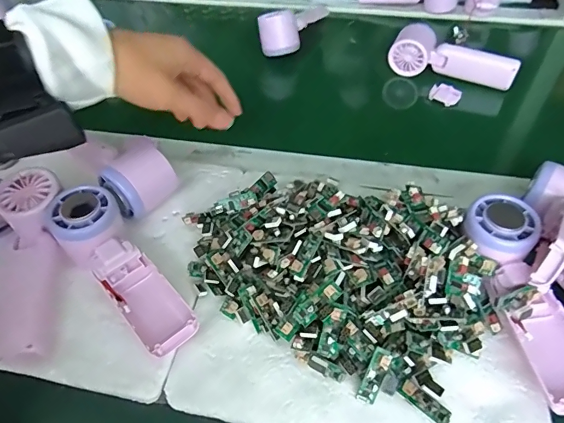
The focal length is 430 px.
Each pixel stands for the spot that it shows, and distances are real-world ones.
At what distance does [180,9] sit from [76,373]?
29.93 inches

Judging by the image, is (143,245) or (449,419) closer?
(449,419)

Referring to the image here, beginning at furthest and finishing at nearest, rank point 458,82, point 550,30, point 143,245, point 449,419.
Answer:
point 550,30, point 458,82, point 143,245, point 449,419

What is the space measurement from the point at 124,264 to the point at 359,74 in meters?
0.717

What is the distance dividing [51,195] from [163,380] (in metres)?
0.184

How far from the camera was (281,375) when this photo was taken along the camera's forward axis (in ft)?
1.046

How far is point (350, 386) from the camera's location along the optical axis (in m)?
0.316

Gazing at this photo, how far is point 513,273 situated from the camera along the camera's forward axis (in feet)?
1.123

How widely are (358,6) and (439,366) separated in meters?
0.643

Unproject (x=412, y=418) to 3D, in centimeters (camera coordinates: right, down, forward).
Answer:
(9.0, 14.4, 29.9)

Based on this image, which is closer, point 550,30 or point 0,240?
point 0,240

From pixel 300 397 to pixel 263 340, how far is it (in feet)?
0.166

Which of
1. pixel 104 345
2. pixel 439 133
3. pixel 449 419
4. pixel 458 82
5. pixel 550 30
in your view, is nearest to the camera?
pixel 449 419

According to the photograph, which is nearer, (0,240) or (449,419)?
(449,419)

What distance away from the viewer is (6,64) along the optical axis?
0.936 feet

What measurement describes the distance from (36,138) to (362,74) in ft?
2.436

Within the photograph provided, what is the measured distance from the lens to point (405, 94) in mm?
633

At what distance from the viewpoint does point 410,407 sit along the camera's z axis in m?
0.303

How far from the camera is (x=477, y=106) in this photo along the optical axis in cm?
60.7

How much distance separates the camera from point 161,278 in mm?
353

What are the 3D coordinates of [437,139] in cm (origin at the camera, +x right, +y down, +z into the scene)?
(31.2, -14.4, 86.8)

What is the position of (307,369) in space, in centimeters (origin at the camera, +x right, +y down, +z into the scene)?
(1.9, 11.8, 32.3)

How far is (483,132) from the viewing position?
0.848 meters
